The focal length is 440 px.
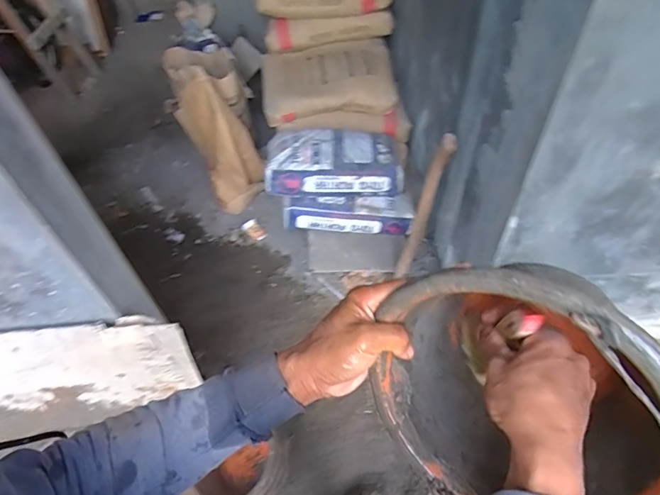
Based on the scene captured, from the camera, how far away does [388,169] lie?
5.503 feet

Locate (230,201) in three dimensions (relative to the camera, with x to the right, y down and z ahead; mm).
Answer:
(-470, -216, 2087)

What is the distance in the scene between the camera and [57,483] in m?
0.348

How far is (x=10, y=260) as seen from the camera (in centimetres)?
89.0

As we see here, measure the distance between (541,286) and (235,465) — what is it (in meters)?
1.213

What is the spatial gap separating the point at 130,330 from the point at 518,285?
39.37 inches

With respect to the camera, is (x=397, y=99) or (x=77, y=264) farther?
(x=397, y=99)

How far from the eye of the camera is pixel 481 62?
1014mm

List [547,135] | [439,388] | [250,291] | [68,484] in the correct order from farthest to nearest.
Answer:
[250,291] > [547,135] > [439,388] > [68,484]

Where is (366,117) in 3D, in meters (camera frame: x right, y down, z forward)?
(0.162, -0.576, 1.960)

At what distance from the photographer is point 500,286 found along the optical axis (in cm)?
32.7

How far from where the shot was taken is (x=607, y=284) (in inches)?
46.28

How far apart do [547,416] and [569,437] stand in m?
0.019

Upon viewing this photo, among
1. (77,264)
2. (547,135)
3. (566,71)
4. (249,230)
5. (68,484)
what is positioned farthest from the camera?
(249,230)

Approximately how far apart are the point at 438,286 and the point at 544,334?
10.3 centimetres

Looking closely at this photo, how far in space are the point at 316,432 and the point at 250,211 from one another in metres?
1.078

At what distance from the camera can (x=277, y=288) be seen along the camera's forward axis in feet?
6.039

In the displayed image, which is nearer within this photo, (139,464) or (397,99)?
(139,464)

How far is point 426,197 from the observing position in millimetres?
1313

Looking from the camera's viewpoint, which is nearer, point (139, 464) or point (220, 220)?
point (139, 464)

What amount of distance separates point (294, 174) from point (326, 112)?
15.39 inches

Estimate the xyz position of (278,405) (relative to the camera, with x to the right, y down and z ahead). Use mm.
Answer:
(-46, 142, 396)

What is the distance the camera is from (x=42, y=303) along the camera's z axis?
1007 millimetres
